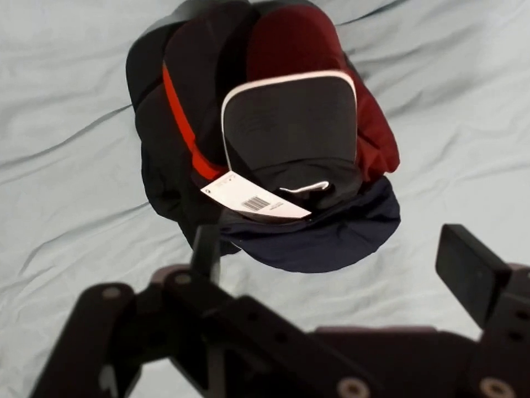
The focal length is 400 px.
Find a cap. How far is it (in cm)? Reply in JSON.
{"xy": [288, 114], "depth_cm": 35.2}
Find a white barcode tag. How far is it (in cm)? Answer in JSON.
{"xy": [232, 189], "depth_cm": 38.1}
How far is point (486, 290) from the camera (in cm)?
12.8
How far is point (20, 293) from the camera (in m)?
0.669
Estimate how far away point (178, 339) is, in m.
0.116
